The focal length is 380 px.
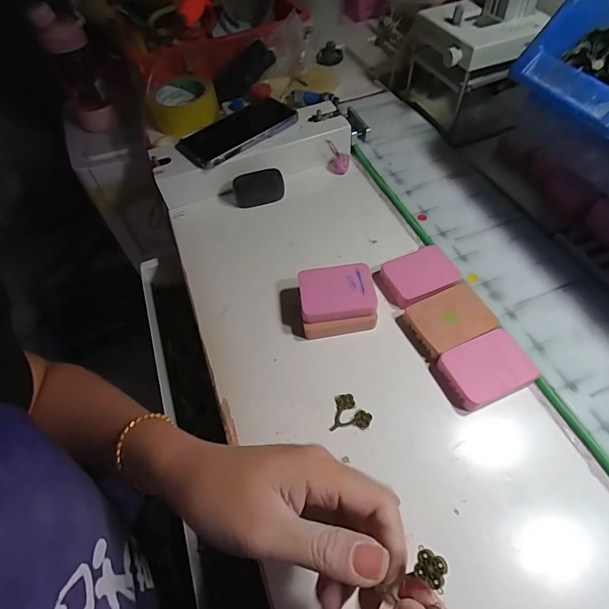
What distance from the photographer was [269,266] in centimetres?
41.6

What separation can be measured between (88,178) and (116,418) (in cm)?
56.7

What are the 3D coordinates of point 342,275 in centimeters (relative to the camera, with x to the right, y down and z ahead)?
(3.7, -2.8, 36.2)

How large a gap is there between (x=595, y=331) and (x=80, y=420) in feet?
1.413

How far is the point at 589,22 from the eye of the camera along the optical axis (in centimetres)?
33.7

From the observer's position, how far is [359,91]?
24.72 inches

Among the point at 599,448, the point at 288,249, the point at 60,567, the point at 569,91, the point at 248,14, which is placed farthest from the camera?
the point at 248,14

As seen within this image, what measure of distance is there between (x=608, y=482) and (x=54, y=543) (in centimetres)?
37.0

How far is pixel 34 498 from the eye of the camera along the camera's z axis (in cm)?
21.0

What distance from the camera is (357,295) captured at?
0.349m

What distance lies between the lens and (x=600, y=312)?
35.2 centimetres

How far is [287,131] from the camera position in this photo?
486 millimetres

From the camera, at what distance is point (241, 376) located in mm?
348

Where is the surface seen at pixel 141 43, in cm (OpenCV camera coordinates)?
(-26.5, -42.5, 61.6)

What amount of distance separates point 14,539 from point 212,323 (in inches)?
8.72

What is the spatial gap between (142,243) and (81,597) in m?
0.643

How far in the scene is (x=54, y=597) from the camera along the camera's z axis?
196mm

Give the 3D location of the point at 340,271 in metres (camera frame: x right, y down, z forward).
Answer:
(0.035, -0.032, 0.365)

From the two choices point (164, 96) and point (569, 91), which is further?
point (164, 96)

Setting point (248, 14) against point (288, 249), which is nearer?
point (288, 249)

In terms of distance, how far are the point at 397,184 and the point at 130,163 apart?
0.488 meters

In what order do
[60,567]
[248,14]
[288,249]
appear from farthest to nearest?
[248,14] > [288,249] > [60,567]

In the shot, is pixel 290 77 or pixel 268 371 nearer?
pixel 268 371
